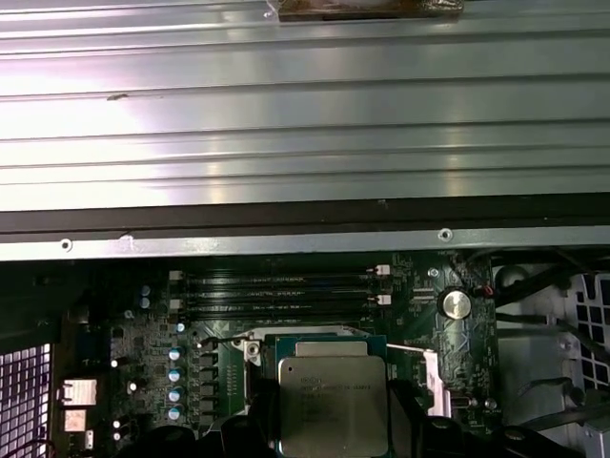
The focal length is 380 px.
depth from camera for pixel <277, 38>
I'd estimate 329 mm.

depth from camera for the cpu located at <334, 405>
I'd estimate 148 mm.

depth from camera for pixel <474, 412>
I'd estimate 268 mm.

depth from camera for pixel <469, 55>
I'd estimate 321 mm.

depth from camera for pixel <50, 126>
I'd estimate 331 mm.

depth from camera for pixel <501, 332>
I'd estimate 289 mm.

